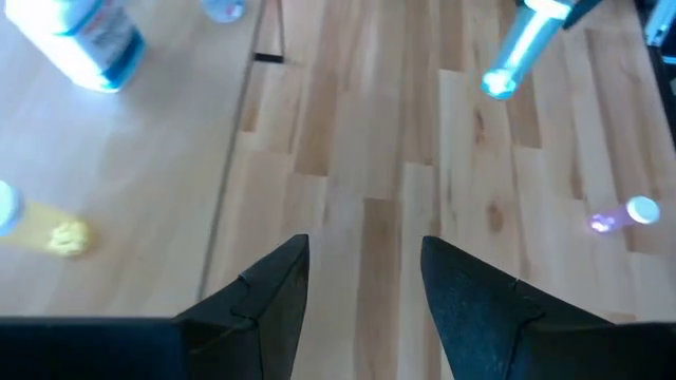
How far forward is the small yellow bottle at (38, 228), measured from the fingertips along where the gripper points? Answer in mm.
58 millimeters
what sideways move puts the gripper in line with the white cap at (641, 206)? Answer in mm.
293 millimeters right
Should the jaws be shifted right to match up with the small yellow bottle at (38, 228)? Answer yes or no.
no
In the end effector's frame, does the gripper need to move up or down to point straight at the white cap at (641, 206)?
down
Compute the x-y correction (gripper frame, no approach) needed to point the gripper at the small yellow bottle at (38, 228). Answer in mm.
163 millimeters left and 20 millimeters down
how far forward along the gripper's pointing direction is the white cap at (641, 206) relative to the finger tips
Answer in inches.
8.7 inches
